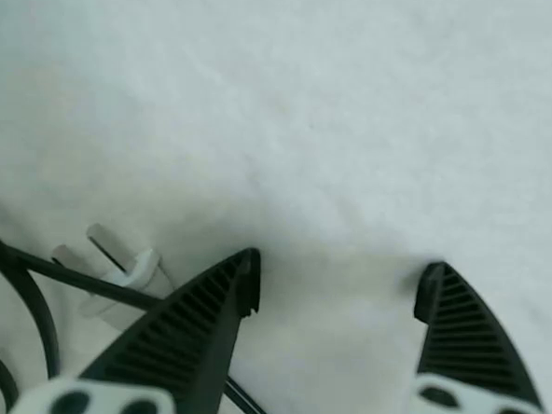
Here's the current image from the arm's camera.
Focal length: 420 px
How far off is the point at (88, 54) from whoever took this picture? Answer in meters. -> Looks like 0.124 meters.
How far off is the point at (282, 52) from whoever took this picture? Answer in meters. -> Looks like 0.119 meters.
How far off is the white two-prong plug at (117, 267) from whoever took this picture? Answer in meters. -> Looks like 0.145 meters.
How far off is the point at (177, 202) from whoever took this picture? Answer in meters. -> Looks like 0.141 meters.
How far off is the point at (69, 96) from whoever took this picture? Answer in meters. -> Looks like 0.130 meters.
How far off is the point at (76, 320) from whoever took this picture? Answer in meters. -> Looks like 0.164 meters.
